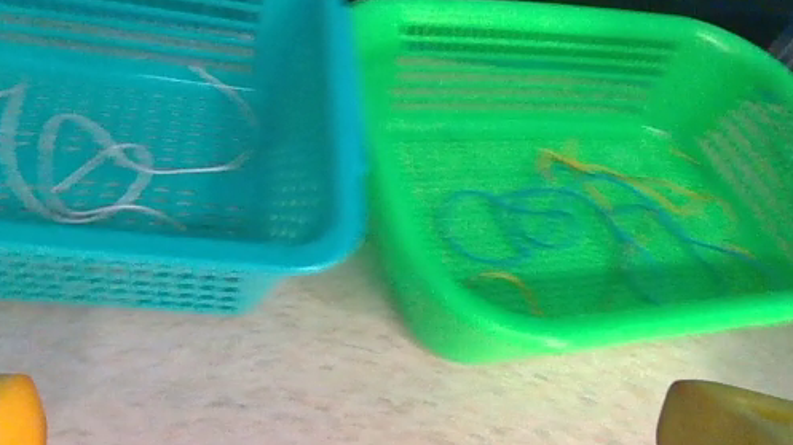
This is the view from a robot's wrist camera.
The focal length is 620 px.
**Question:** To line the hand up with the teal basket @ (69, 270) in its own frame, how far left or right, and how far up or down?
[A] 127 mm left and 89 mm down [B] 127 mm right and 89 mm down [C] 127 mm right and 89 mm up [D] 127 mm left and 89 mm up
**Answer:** [A] 127 mm left and 89 mm down

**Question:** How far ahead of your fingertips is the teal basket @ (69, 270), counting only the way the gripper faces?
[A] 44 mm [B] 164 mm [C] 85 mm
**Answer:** [B] 164 mm

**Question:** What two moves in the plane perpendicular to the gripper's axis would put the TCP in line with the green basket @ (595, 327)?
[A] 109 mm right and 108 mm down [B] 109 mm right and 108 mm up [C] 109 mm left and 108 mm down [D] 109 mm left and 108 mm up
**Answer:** [A] 109 mm right and 108 mm down

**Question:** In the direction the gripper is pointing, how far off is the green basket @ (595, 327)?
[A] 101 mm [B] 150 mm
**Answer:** [B] 150 mm

